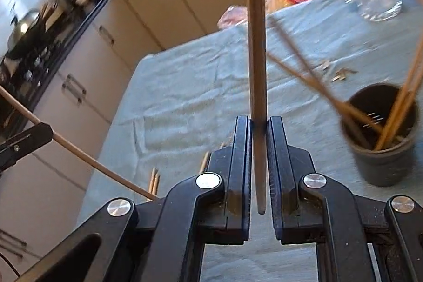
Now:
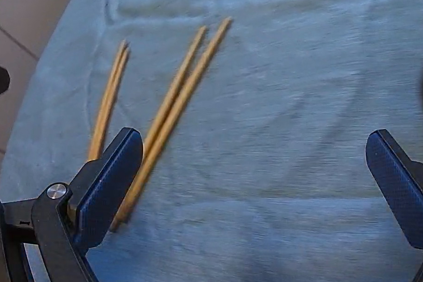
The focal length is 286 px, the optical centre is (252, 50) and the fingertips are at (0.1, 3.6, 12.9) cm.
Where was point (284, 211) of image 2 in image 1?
[273, 260]
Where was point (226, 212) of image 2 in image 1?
[236, 267]
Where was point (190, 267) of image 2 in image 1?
out of view
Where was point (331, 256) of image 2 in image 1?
out of view
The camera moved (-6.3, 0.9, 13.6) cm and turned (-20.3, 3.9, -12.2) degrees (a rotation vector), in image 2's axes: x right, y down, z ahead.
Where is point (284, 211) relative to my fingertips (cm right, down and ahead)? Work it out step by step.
Match in image 1: (273, 260)
Lens distortion: too large to triangulate
Depth by eye ≈ 19.7 cm
Right of the camera ≈ 2.5 cm
Down from the camera ≈ 12.5 cm
Offset = (right, down, depth) - fingertips = (2.5, 12.5, 19.7) - (0.1, 3.6, 12.9) = (2.4, 8.9, 6.8) cm
Between the fingers? no
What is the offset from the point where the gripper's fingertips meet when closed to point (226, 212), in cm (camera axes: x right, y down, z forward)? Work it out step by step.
Match in image 1: (236, 267)
Lens distortion: too large to triangulate
Depth by eye ≈ 20.5 cm
Right of the camera ≈ -2.1 cm
Down from the camera ≈ 13.2 cm
Offset = (right, down, depth) - fingertips = (-2.1, 13.2, 20.5) - (0.1, 3.6, 12.9) = (-2.2, 9.6, 7.6) cm
Between the fingers? no
